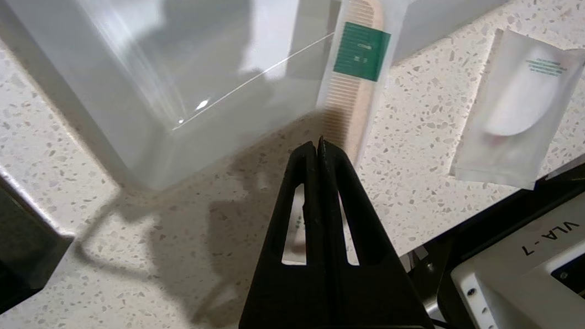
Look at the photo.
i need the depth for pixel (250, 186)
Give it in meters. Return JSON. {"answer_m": 0.227}
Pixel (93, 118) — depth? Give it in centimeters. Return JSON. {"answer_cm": 22.0}
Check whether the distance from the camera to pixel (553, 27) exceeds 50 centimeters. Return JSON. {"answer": false}
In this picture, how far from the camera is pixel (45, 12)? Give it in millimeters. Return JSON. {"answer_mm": 221}
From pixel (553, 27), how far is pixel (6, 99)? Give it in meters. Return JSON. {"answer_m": 0.322}
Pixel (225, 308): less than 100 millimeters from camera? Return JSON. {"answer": false}
